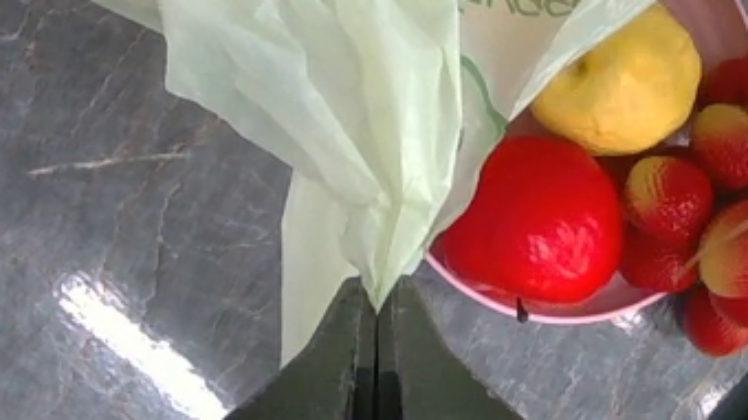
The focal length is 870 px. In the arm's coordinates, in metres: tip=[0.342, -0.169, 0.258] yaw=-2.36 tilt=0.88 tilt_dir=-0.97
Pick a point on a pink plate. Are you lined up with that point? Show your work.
Pink plate: at (707, 5)
Going straight down, the gripper lands at: (266, 215)
Offset right in the image: about 0.213 m
Offset up in the image: about 0.101 m
Image right, in the arm's axes = (cos(yaw), sin(yaw)) = (cos(-2.36), sin(-2.36)) = (-0.710, -0.704)
Image up, in the arm's axes = (-sin(yaw), cos(yaw)) = (0.704, -0.710)
Move = offset right * image right + offset up * image up = 0.213 * (-0.710, -0.704) + 0.101 * (0.704, -0.710) = (-0.080, -0.222) m
Target = tip + move = (0.342, -0.169) + (-0.080, -0.222) = (0.262, -0.391) m
Distance to move = sqrt((-0.080)^2 + (-0.222)^2) = 0.236 m
Lined up (within 0.02 m)? 0.236 >= 0.02, so no
